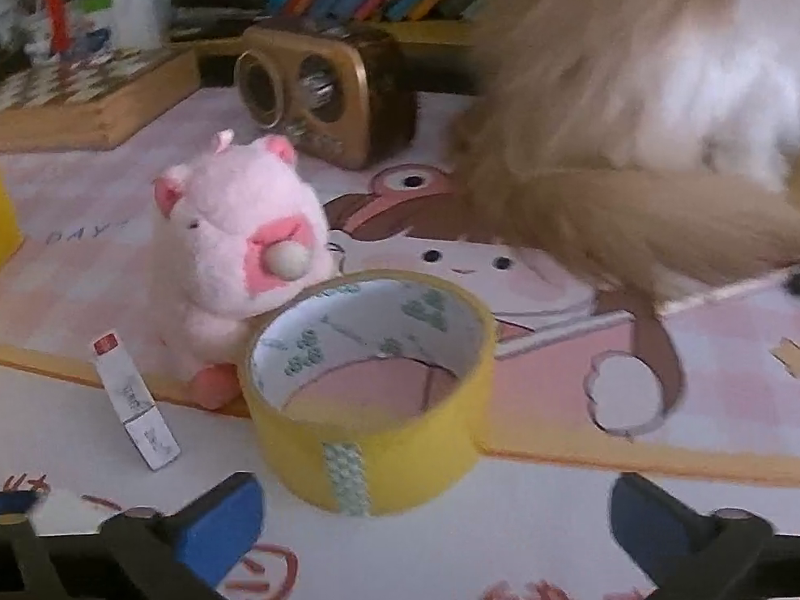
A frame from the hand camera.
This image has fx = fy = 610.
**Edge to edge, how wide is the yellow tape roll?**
~8.1 cm

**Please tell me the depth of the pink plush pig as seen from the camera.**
~17.8 cm

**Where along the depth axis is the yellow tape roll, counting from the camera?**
~23.6 cm

